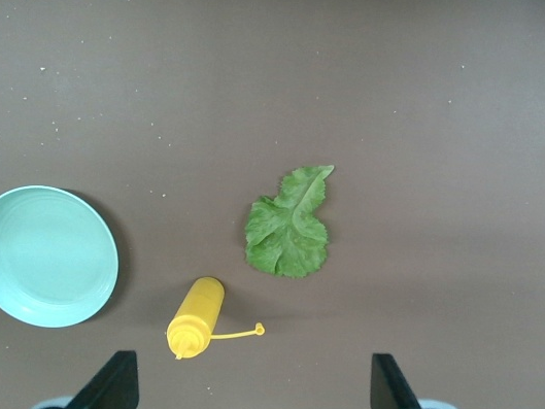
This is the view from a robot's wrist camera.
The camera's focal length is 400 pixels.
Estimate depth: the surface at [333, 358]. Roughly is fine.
Roughly 58 centimeters.

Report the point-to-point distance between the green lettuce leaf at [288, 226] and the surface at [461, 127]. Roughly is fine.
Roughly 26 centimeters.

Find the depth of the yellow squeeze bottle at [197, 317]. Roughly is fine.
Roughly 43 centimeters.

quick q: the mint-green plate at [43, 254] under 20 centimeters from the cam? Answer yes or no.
No.

